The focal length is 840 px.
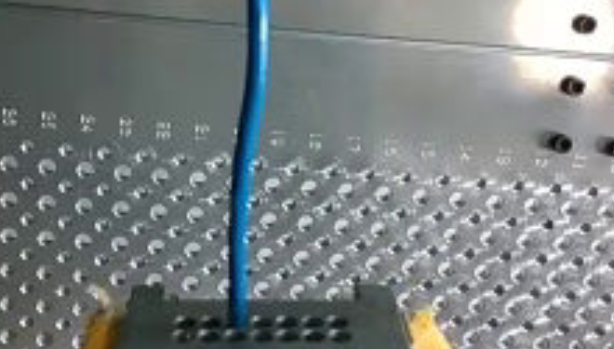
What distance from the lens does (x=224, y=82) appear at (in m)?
0.433

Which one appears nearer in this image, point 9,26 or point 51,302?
point 9,26

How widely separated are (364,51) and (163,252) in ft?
0.496

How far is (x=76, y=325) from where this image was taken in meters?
0.460

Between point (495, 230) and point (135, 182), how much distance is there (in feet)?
0.644

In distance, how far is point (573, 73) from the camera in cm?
44.5

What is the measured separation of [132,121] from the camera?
0.434m

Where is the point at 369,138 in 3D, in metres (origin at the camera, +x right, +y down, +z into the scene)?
(0.033, -0.019, 0.446)

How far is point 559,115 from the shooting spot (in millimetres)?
450

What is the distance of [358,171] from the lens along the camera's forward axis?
0.450 meters

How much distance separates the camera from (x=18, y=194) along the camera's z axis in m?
0.439

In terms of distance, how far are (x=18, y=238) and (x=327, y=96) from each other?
0.601ft

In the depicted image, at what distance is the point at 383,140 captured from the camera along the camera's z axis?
1.466ft

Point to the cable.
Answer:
(252, 115)

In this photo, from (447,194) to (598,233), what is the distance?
0.282 ft

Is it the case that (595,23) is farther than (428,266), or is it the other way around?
(428,266)

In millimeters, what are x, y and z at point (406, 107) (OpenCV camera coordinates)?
(51, -34, 443)
